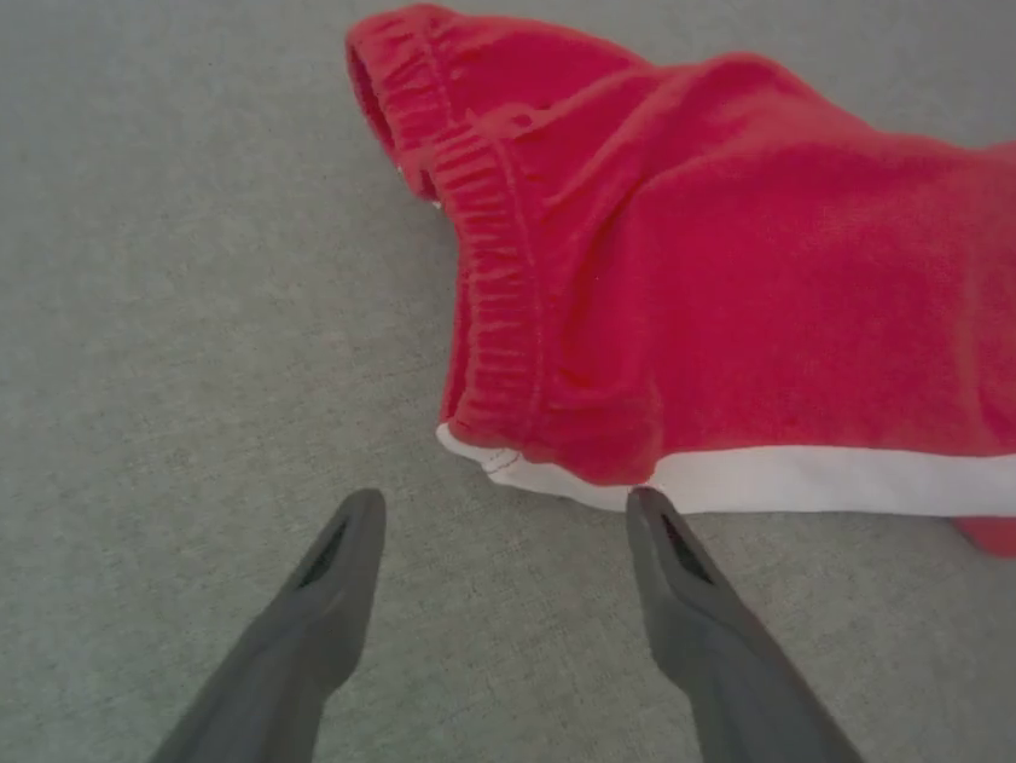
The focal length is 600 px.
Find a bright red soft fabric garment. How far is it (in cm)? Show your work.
Position in the image: (807, 312)
Edge pixels: (731, 509), (797, 79)
Size in the image = √((797 - 731)² + (509 - 79)²) = 435 px
Physical size ≈ 11.5 cm
Distance from the camera = focal length × physical size / size in the image = 600 × 11.5 / 435 = 15.9 cm
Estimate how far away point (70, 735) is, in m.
0.13
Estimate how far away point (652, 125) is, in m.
0.13
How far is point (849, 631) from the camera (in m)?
0.17
